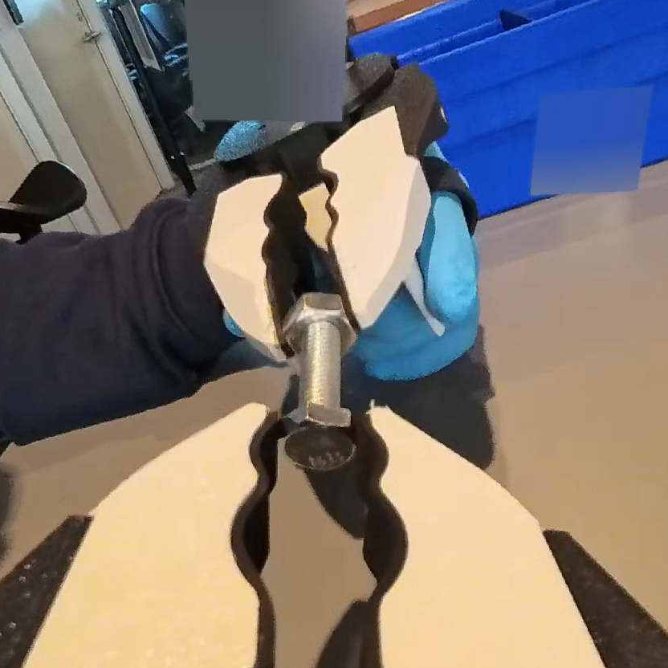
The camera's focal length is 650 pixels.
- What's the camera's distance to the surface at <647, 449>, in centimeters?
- 23.4 cm
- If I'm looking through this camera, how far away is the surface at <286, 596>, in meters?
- 0.221 m
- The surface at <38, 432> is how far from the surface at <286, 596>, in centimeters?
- 23.3 cm
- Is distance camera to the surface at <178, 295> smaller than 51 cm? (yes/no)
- yes
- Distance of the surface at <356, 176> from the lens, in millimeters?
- 201 mm
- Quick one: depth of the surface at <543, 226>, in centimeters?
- 42.1 cm
